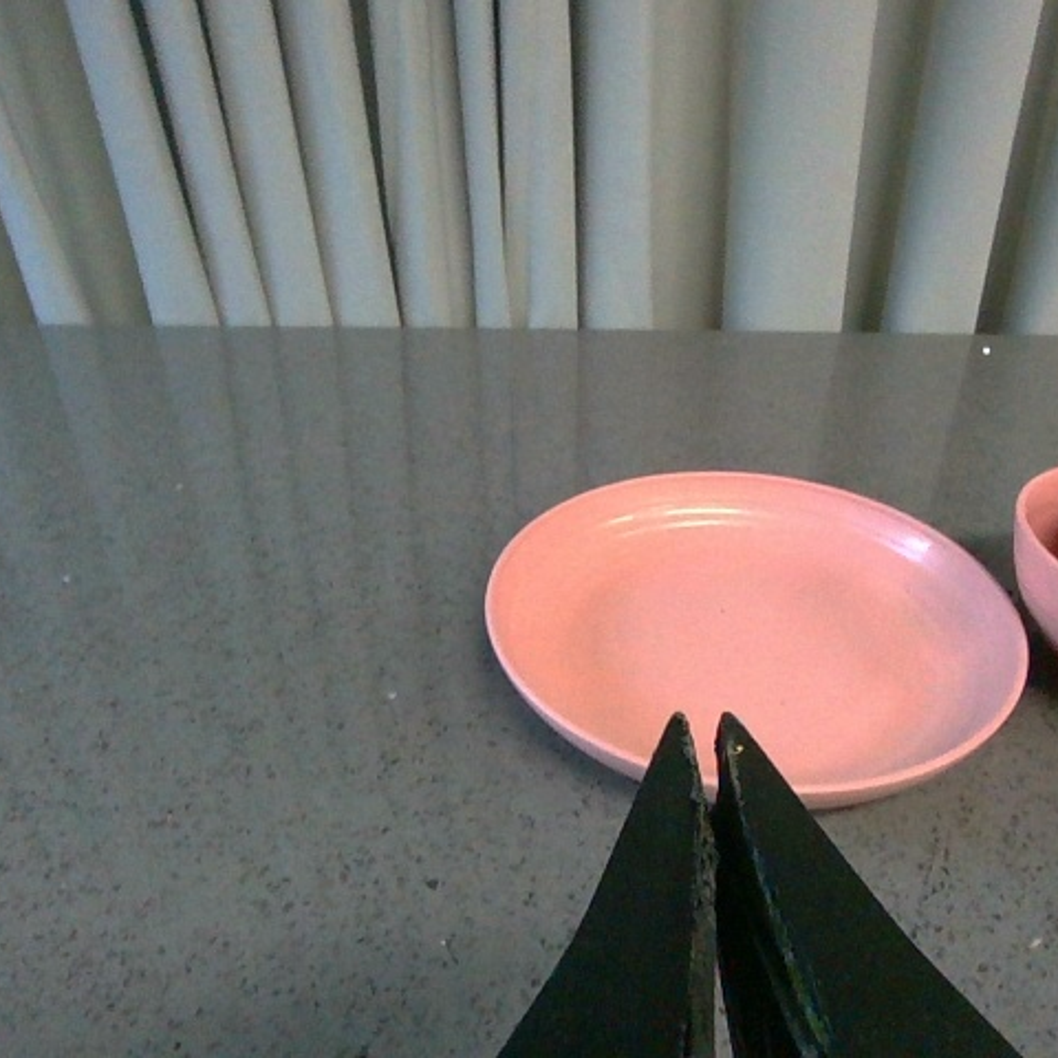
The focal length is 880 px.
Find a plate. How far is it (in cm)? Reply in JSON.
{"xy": [790, 605], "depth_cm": 36.2}
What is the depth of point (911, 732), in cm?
29.7
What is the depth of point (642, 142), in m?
0.617
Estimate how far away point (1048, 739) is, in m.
0.305
